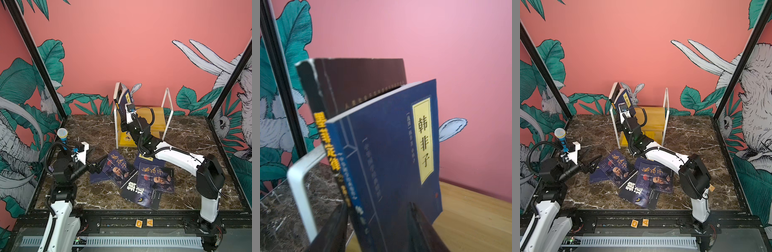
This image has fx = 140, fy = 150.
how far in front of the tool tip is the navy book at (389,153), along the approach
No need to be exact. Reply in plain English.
Estimated 3 cm.

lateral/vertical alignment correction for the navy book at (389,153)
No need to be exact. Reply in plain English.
That's 1 cm to the right and 2 cm up.

